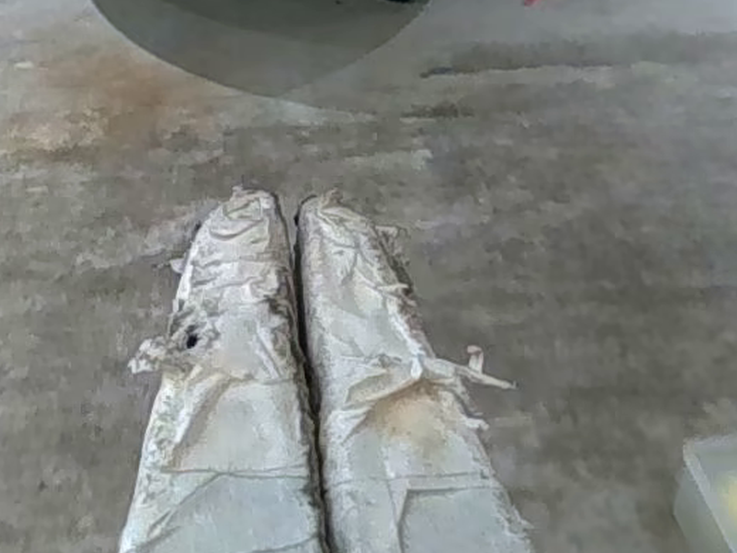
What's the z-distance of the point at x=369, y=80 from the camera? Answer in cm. 126.3 cm
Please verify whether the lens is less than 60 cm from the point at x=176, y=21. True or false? false
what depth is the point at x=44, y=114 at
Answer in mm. 1179 mm
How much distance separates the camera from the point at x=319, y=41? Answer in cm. 132.3 cm
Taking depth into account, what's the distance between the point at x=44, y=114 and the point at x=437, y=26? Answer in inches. 22.8 in
